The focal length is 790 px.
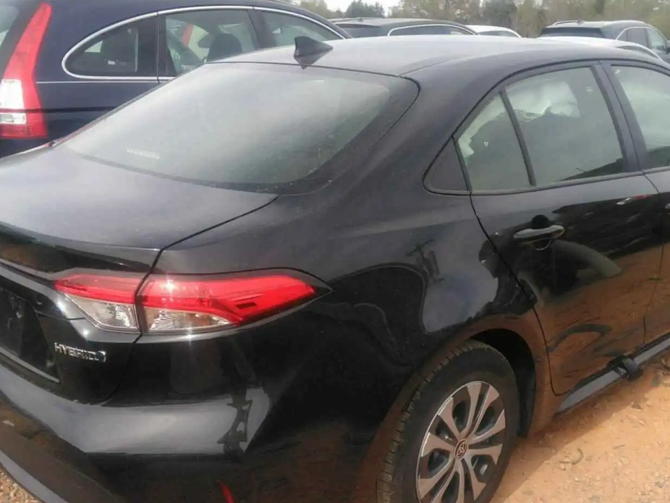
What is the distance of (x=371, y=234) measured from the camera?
2220mm

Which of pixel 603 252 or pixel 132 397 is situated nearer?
pixel 132 397

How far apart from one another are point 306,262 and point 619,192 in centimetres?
156

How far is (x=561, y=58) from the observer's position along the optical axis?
10.2 feet

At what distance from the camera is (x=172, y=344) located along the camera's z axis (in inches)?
76.9

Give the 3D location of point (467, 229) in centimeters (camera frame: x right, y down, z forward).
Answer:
(42, -7, 245)

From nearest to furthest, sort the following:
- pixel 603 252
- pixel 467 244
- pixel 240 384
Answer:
pixel 240 384 < pixel 467 244 < pixel 603 252

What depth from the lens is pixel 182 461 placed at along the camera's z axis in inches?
78.1

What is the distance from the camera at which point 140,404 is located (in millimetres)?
2004

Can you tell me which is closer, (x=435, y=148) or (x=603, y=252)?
(x=435, y=148)

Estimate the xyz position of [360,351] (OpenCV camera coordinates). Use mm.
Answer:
(70, 277, 2149)

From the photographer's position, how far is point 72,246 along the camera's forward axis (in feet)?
6.71

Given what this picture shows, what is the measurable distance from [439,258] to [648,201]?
1295 millimetres

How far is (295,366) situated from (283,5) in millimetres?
4765

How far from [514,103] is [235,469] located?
1.64 m

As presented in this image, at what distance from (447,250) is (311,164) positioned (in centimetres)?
48

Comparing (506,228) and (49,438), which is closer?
(49,438)

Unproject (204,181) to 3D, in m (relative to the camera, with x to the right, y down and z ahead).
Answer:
(-0.39, -0.21, 2.37)

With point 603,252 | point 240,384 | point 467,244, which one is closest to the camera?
point 240,384

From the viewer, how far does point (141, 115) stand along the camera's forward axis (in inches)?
120

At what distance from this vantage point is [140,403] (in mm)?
2004

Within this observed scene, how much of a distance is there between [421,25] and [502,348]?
916 cm

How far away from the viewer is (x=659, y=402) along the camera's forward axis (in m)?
3.67
